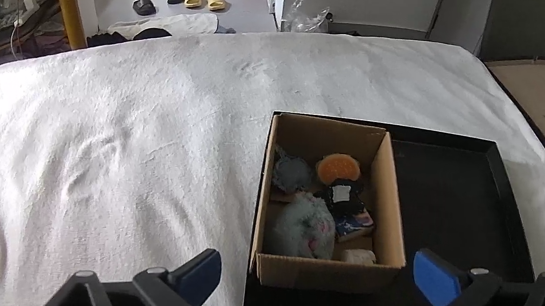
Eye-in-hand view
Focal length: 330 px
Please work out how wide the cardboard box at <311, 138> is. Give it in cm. About 14.8 cm.
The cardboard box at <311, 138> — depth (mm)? 414 mm.
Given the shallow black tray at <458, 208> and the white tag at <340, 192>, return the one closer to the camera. The white tag, it seems.
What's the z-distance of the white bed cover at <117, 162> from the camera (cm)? Around 43.6 cm.
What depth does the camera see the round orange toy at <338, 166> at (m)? Around 0.419 m.
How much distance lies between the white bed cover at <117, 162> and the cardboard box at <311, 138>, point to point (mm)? Around 301 mm.
